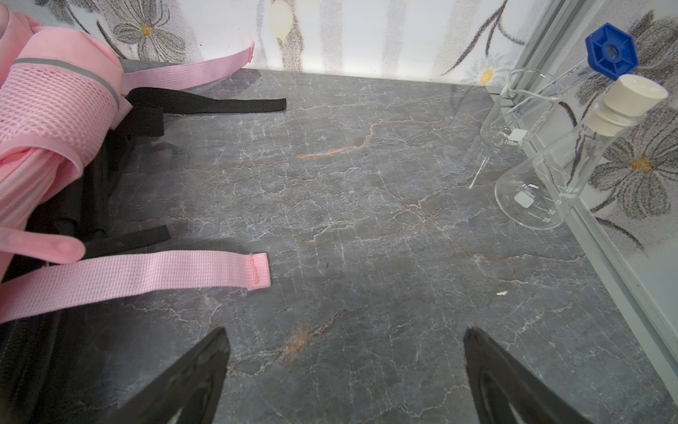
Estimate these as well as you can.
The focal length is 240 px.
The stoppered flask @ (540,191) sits 26.5cm from the gripper's fingertips.
